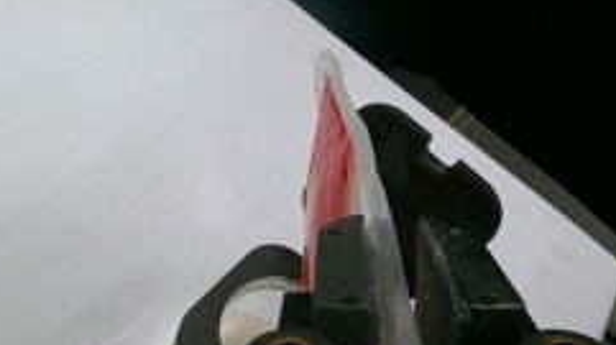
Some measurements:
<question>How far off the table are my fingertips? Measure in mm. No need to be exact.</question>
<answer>204</answer>
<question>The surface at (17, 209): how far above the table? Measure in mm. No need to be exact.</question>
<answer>0</answer>
